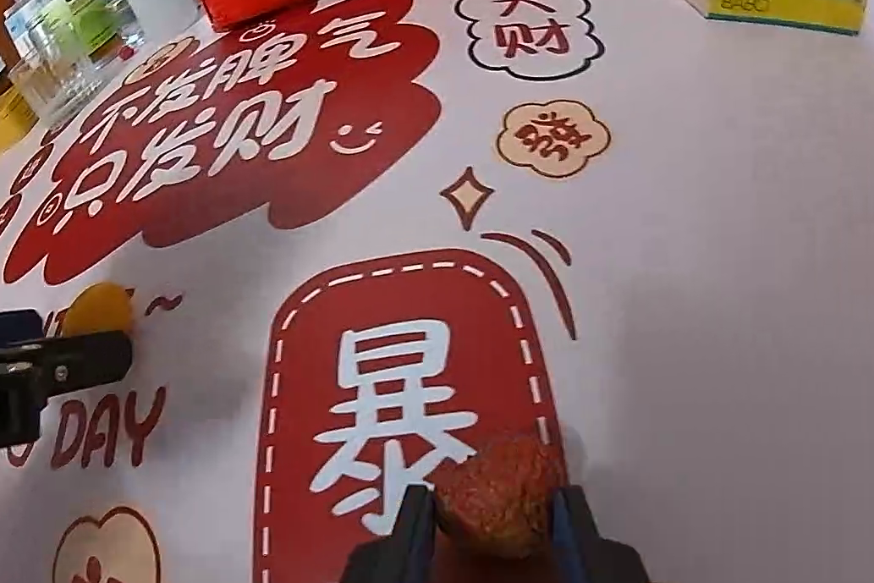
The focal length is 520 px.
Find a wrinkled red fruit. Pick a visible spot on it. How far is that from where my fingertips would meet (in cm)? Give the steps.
Where the fingertips would meet: at (497, 507), depth ≈ 12.9 cm
Wrinkled red fruit: at (492, 498), depth ≈ 11.8 cm
Forward = object depth - fingertip depth = 11.8 - 12.9 = -1.1 cm
Right of the fingertips ≈ -0.1 cm
Down from the fingertips ≈ -0.5 cm
Distance = sqrt(forward^2 + right^2 + down^2) = sqrt((-1.1)^2 + (-0.1)^2 + (-0.5)^2) = 1.2 cm
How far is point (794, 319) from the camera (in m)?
0.16
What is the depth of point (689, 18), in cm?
26.1
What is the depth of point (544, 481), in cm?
12.4
